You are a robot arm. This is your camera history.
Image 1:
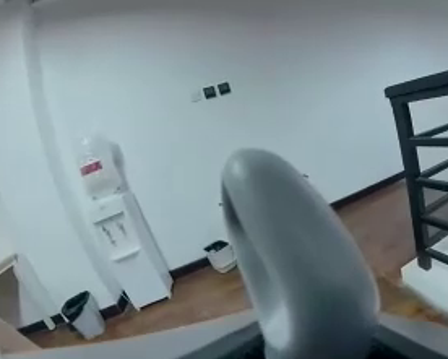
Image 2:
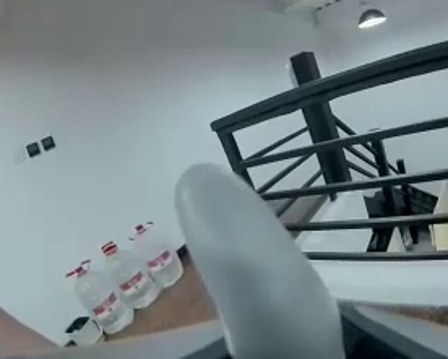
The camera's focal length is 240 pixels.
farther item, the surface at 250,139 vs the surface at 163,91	the surface at 250,139
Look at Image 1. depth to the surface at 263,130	2.09 m
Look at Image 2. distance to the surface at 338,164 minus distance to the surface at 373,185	1.12 m
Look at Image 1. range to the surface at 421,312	0.75 m
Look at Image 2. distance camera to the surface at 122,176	2.20 m
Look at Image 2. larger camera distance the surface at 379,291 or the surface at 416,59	the surface at 379,291
